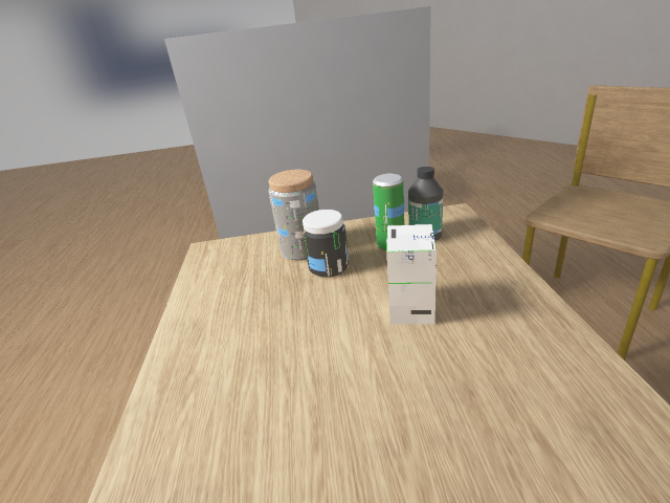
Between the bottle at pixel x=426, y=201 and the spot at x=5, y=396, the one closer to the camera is the bottle at pixel x=426, y=201.
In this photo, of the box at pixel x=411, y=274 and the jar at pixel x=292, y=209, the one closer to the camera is the box.
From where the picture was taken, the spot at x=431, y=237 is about 54.6 cm away.
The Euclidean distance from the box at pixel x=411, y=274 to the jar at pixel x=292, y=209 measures 26.4 cm.
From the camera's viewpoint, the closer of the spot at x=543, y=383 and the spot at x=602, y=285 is the spot at x=543, y=383.
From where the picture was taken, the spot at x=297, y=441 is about 44.2 cm away.
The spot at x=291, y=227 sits 73.0 cm from the camera.
